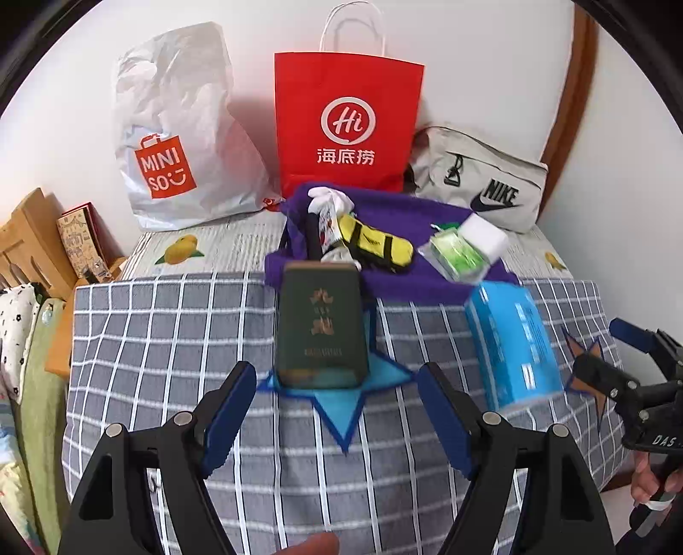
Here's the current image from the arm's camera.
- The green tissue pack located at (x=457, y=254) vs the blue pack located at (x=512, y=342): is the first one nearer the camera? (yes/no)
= no
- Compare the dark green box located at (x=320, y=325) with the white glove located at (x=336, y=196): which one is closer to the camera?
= dark green box
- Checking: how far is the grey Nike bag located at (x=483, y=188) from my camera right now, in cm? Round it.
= 41
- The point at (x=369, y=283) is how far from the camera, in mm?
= 306
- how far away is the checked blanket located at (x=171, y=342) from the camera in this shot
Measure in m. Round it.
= 0.26
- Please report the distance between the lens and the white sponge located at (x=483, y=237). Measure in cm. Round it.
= 36
